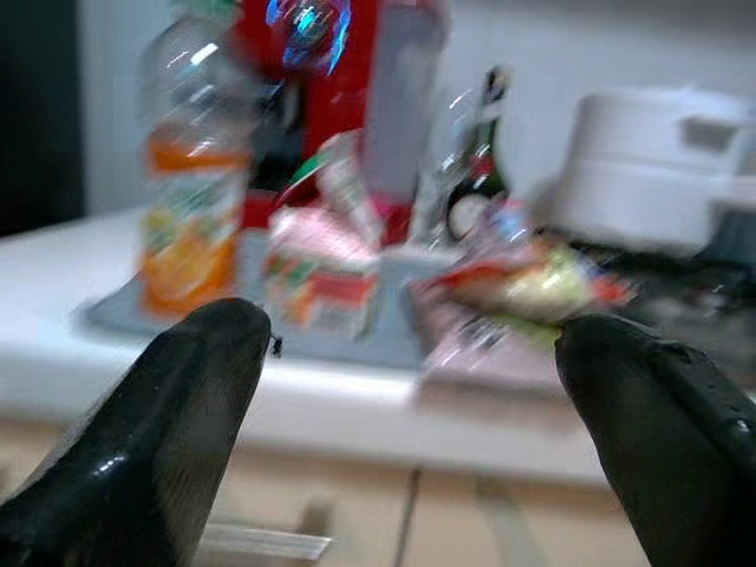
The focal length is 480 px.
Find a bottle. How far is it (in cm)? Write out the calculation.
Position in the image: (195, 93)
Endpoints: (145, 157), (251, 159)
Apparent size = √((251 - 145)² + (159 - 157)²) = 106 px
Actual size ≈ 5.4 cm
Distance = focal length × actual size / apparent size = 480 × 5.4 / 106 = 24.5 cm
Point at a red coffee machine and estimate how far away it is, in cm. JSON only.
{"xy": [345, 65], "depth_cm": 51.8}
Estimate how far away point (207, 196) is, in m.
0.254
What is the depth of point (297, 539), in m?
0.271
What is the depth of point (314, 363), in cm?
25.5
